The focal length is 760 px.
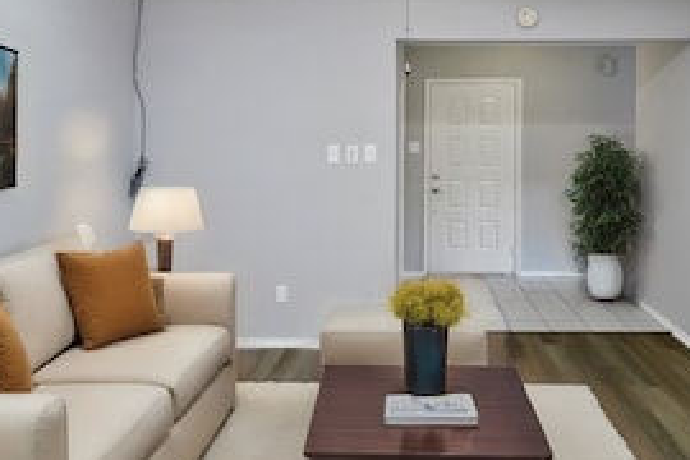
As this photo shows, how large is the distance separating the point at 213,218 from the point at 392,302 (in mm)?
2499

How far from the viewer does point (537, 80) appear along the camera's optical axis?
23.2 feet

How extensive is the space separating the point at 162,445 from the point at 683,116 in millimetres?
3922

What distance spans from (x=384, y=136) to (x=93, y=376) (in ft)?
8.18

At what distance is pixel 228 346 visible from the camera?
368 cm

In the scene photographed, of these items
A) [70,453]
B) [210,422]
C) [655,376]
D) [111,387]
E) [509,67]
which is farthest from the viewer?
[509,67]

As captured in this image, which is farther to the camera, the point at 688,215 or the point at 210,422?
the point at 688,215

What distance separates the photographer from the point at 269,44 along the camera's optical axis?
15.8 ft

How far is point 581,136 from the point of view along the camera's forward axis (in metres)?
7.09

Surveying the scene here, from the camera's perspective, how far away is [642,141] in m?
5.93

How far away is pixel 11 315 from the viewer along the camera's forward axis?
116 inches

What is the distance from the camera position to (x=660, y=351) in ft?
15.9

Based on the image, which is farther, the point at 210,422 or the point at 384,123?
the point at 384,123

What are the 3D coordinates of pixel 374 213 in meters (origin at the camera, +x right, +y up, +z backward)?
(0.20, 0.13, -4.90)

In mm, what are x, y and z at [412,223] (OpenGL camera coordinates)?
(667, 96, -7391)

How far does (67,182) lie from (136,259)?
90cm

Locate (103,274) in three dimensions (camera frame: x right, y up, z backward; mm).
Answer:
(-1018, -168, -3326)

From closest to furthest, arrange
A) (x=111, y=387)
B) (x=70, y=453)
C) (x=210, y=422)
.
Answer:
1. (x=70, y=453)
2. (x=111, y=387)
3. (x=210, y=422)

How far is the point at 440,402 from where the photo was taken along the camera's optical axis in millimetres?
2640

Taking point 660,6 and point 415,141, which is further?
point 415,141

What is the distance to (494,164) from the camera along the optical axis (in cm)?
728

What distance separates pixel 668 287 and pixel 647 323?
318mm

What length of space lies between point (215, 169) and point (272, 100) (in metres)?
0.58
